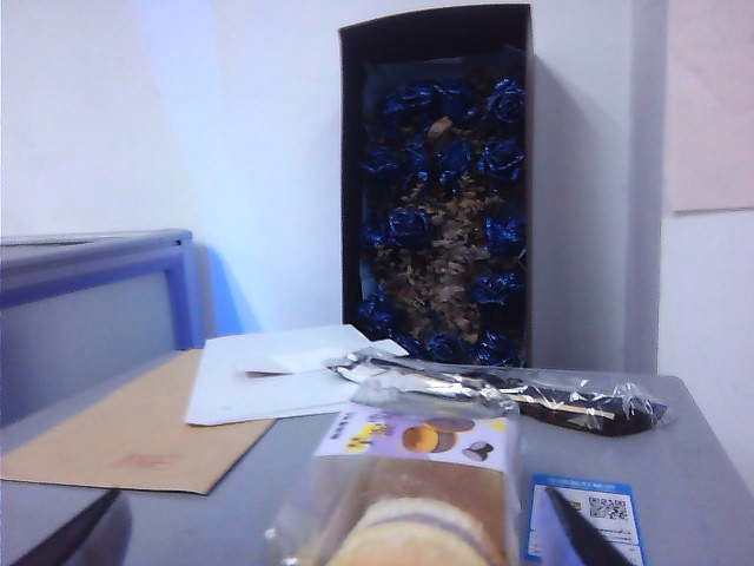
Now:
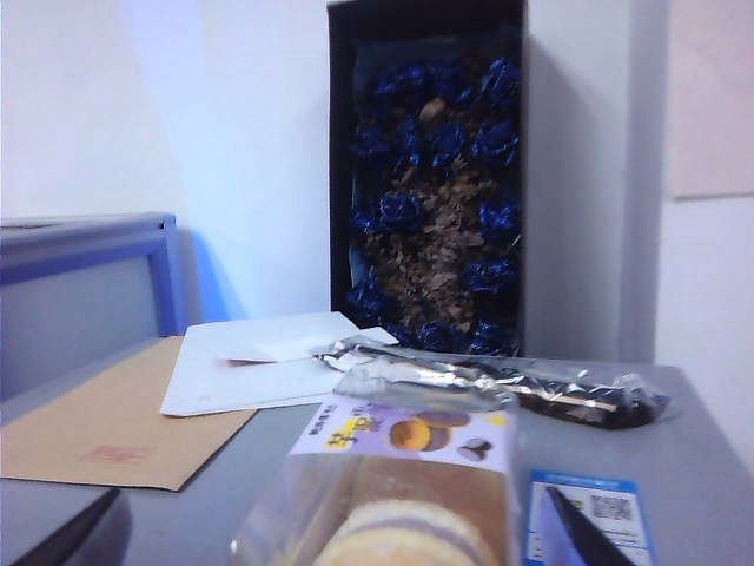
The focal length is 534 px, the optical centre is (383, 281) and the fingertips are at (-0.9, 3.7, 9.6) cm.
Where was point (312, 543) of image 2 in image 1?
[334, 535]
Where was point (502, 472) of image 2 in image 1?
[503, 471]
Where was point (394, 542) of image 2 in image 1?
[407, 534]
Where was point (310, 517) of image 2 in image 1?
[332, 512]
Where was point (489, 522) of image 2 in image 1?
[491, 518]
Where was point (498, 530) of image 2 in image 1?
[499, 524]
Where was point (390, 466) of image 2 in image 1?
[403, 466]
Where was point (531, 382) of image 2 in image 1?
[535, 392]
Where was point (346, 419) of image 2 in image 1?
[363, 425]
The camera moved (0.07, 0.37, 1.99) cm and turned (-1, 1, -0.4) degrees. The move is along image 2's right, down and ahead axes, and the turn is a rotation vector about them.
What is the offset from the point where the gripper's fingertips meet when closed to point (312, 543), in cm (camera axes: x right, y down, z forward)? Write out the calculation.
Match in image 1: (334, 535)
Lens distortion: small
Corrected for the turn = (334, 535) rotated by (1, -1, 0.4) degrees = (323, 524)
Parallax in y = 524 - 543 = -19 px
Pixels from centre = 524 - 281 = 243 px
Depth = (focal length * move down - pixels from centre * move ahead) / parallax = (534 * 0.37 - 243 * 1.99) / (-19) = (197.58 - 483.57) / (-19) = -285.99 / (-19) = 15.1 cm
Right of the camera = (x - centre x) * depth / focal length = (312 - 383) * 15.1 / 534 = -2.0 cm
Down from the camera = (y - centre y) * depth / focal length = (543 - 281) * 15.1 / 534 = 7.4 cm
From the fingertips = (right, down, depth) - fingertips = (-2.0, 7.4, 15.1) - (-0.9, 3.7, 9.6) = (-1.1, 3.7, 5.5) cm
Between the fingers? no
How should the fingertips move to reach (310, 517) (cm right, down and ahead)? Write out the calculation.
Match in image 1: (332, 512)
Lens distortion: small
Corrected for the turn = (332, 512) rotated by (1, -1, 0.4) degrees = (321, 501)
Parallax in y = 501 - 517 = -16 px
Pixels from centre = 501 - 281 = 220 px
Depth = (focal length * move down - pixels from centre * move ahead) / parallax = (534 * 0.37 - 220 * 1.99) / (-16) = (197.58 - 437.8) / (-16) = -240.22 / (-16) = 15.0 cm
Right of the camera = (x - centre x) * depth / focal length = (310 - 383) * 15.0 / 534 = -2.1 cm
Down from the camera = (y - centre y) * depth / focal length = (517 - 281) * 15.0 / 534 = 6.6 cm
From the fingertips = (right, down, depth) - fingertips = (-2.1, 6.6, 15.0) - (-0.9, 3.7, 9.6) = (-1.2, 2.9, 5.4) cm
Between the fingers? no
